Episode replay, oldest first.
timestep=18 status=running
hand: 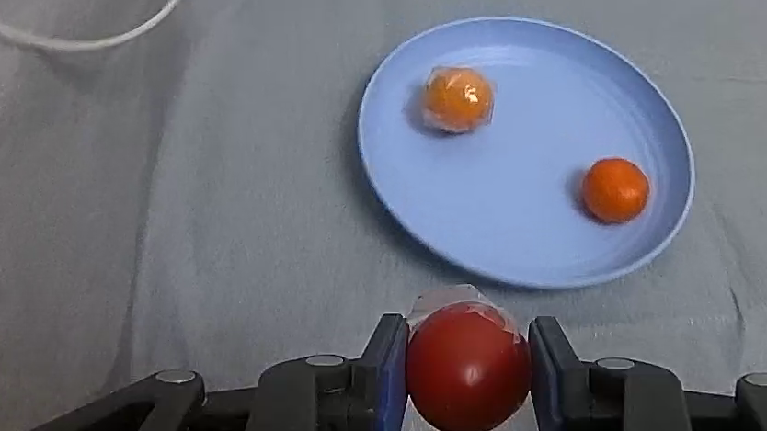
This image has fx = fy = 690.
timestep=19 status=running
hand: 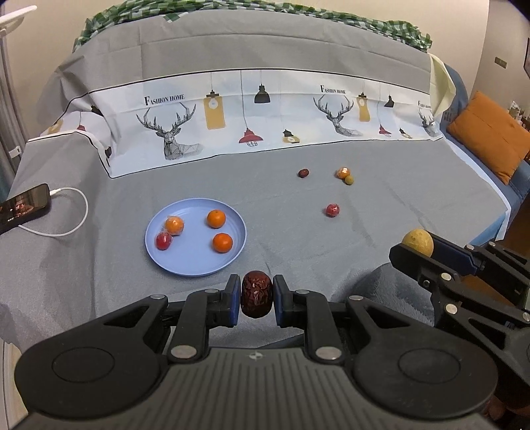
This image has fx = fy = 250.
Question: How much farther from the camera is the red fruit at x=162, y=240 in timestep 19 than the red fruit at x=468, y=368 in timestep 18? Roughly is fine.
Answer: 13 inches.

